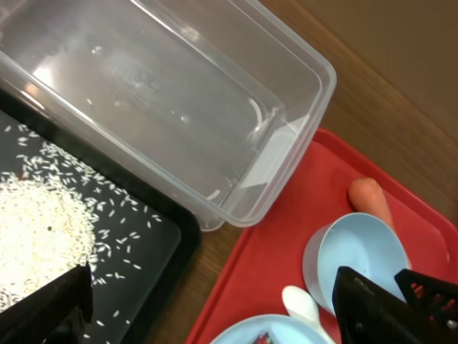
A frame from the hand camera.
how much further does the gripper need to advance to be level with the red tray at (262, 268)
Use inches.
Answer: 7.4 in.
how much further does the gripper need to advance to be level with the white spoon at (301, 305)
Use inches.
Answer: 6.6 in.
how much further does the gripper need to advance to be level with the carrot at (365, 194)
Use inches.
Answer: 9.6 in.
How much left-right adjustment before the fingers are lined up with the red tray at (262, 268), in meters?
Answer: 0.052 m right.
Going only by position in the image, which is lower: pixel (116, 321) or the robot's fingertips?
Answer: Pixel (116, 321).
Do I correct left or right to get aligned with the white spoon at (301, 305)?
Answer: Right.
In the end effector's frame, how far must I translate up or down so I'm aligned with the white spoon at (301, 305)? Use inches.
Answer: 8.0 in down.
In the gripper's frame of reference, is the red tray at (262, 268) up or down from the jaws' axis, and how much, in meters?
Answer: 0.170 m down.
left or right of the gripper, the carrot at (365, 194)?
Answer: Right.
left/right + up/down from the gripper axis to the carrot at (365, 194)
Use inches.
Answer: 7.0 in right and 4.3 in down.
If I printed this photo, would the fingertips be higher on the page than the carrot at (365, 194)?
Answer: No.
